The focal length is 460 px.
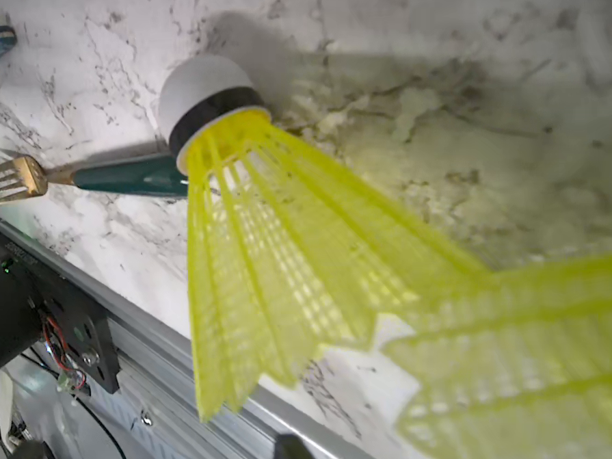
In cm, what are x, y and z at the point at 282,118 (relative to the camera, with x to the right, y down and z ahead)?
(-0.7, -2.8, 12.6)

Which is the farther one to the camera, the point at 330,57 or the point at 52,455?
the point at 52,455

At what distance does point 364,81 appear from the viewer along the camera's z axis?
0.110 meters

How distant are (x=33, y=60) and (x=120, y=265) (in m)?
0.102

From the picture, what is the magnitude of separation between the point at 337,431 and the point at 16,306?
239mm

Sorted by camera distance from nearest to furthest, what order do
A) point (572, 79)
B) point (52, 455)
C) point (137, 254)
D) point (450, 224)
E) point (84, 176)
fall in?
point (572, 79), point (450, 224), point (84, 176), point (137, 254), point (52, 455)

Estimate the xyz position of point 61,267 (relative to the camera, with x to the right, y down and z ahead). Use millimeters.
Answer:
(-158, 24, 269)

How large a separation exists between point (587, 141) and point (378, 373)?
80 mm

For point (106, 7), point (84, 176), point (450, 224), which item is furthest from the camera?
point (84, 176)

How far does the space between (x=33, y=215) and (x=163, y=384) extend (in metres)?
0.130

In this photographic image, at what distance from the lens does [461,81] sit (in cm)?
10.1

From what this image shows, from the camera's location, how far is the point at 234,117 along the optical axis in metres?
0.108

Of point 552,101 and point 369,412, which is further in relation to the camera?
point 369,412

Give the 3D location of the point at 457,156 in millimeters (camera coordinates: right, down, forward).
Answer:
(28, -14, 109)

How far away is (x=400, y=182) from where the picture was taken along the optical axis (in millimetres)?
118

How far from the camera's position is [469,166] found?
108 mm

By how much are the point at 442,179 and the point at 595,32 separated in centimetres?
3.4

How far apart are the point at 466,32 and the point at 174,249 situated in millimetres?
127

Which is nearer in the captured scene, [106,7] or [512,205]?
[512,205]

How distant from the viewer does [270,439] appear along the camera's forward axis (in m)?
0.207

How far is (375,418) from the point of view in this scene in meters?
0.161

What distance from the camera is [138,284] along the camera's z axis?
21.7 cm

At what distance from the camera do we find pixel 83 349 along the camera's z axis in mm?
283
